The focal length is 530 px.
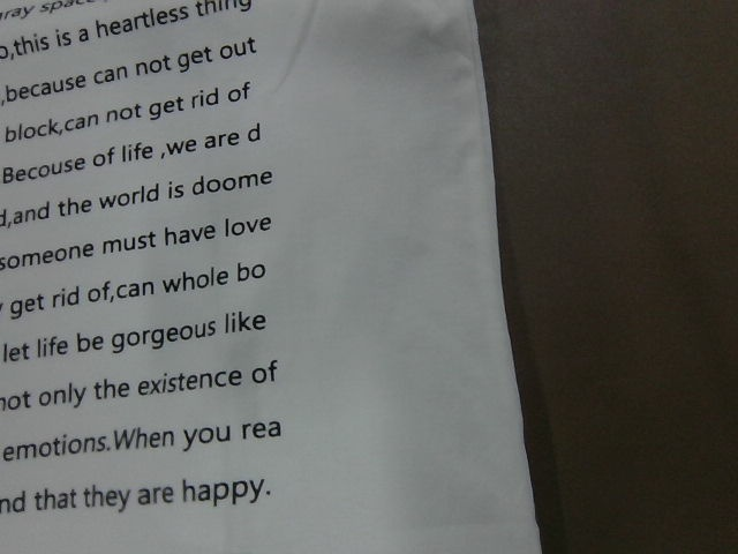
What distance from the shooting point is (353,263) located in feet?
0.76

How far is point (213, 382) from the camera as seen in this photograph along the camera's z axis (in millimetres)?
228

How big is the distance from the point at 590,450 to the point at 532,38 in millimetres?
178

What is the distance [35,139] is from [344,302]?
0.590 ft

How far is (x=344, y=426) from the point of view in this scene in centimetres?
21.8

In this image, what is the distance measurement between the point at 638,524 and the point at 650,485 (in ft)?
0.05

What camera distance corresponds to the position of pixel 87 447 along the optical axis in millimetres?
233

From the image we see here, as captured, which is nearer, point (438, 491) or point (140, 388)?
point (438, 491)

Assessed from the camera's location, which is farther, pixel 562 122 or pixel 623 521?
pixel 562 122

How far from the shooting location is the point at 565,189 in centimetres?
22.5

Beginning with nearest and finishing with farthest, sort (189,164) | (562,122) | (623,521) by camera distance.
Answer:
(623,521), (562,122), (189,164)

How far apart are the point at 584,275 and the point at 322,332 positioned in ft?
0.36

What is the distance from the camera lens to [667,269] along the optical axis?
0.21 m

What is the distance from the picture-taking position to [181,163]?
9.90 inches

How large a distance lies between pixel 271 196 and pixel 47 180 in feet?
0.38

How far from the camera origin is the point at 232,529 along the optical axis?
0.22 m

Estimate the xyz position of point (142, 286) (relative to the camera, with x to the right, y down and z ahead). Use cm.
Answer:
(-10.4, 0.5, 24.3)

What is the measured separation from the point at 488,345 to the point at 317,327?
71 mm

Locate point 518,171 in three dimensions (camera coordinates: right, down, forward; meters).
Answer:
(0.064, -0.045, 0.230)

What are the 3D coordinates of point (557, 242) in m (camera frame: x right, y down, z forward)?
(0.078, -0.013, 0.222)

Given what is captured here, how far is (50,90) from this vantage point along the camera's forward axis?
269 millimetres

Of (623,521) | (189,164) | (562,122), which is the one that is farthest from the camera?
(189,164)

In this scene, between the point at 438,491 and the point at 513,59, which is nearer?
the point at 438,491
